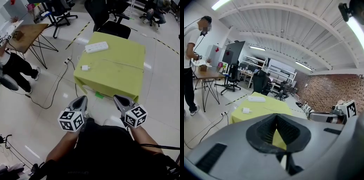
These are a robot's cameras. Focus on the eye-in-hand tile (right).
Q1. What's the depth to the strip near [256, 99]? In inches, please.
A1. 24.2

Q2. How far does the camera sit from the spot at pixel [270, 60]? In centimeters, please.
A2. 587.1

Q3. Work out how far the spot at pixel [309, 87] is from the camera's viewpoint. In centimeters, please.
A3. 340.0

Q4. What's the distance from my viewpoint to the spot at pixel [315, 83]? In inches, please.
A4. 113.7

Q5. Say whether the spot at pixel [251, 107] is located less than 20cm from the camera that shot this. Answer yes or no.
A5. No

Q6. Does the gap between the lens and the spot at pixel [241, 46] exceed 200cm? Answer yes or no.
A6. No

